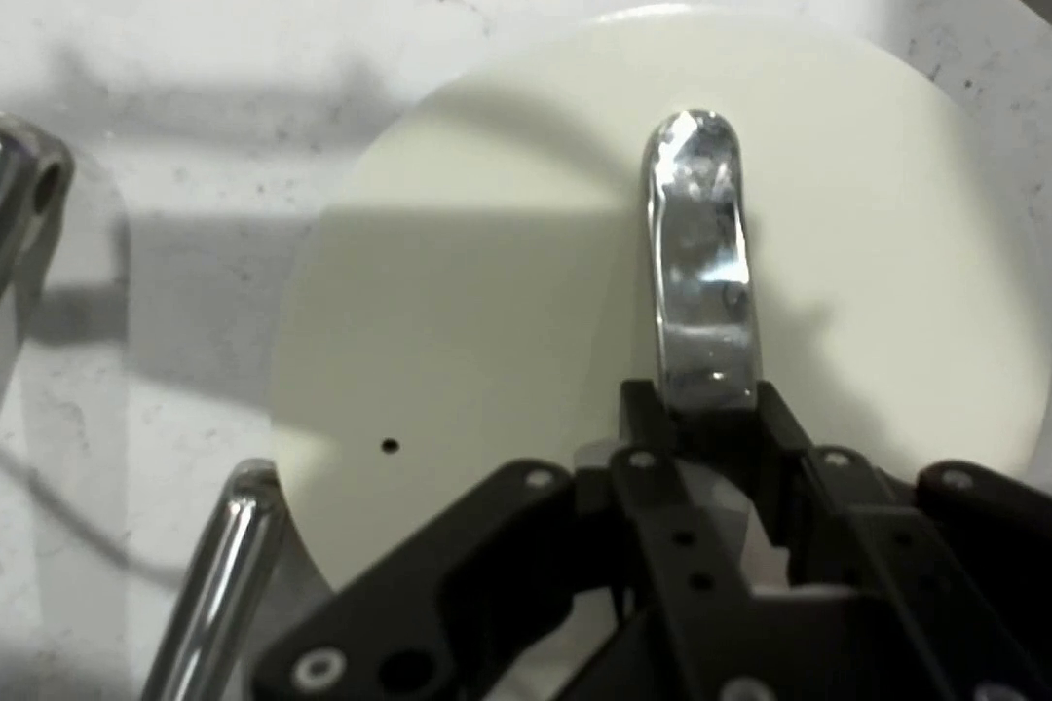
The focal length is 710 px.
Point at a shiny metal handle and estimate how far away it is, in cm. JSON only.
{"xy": [237, 548], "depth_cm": 17.9}
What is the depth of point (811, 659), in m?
0.083
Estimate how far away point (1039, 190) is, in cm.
18.4
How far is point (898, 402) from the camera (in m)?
0.189
